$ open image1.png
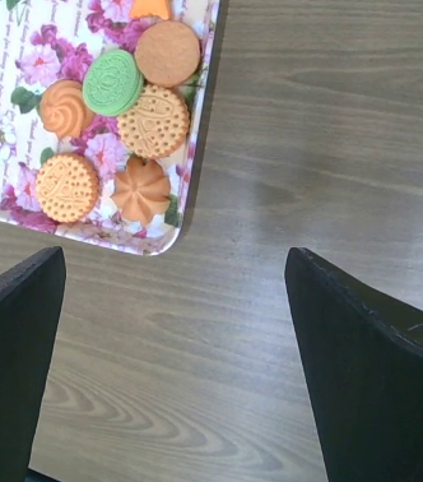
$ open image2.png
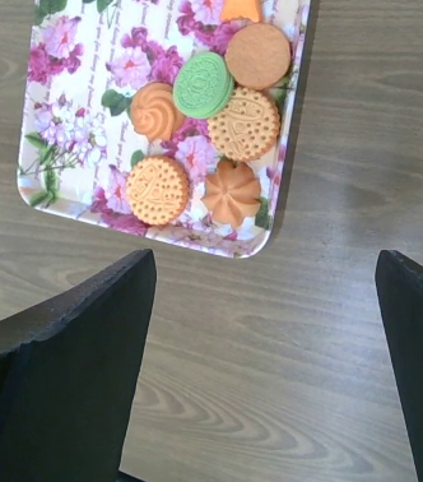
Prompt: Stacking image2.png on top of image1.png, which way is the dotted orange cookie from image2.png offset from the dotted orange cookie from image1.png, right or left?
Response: right

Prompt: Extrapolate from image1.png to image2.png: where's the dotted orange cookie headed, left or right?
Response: right

